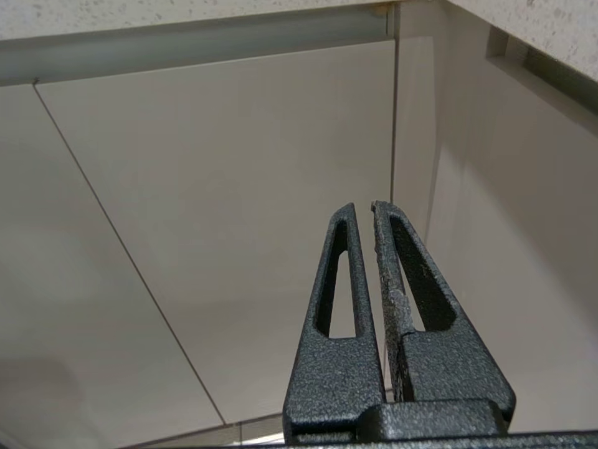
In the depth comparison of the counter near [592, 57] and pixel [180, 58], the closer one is the counter near [592, 57].
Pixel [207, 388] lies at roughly 670 millimeters from the camera.
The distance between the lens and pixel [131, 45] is 337 millimeters.
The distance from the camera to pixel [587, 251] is 221 millimeters.
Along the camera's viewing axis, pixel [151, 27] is 330 millimeters out.
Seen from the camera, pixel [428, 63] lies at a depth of 365 millimeters.
